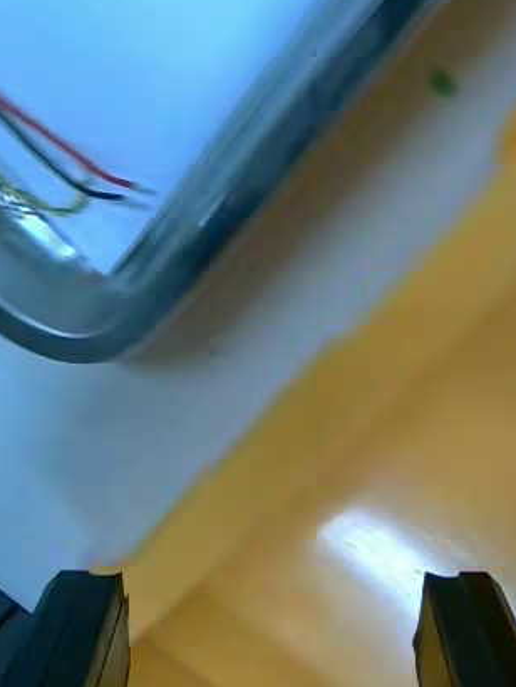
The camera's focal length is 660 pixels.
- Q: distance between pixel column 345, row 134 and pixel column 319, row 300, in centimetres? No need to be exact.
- 5 centimetres
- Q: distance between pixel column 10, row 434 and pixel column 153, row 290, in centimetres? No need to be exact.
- 12 centimetres
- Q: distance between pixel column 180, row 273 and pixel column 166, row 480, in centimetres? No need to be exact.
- 10 centimetres
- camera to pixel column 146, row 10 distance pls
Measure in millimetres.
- 173 millimetres
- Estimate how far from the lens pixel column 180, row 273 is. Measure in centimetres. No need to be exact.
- 18 centimetres
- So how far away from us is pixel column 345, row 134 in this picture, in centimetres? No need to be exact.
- 18 centimetres
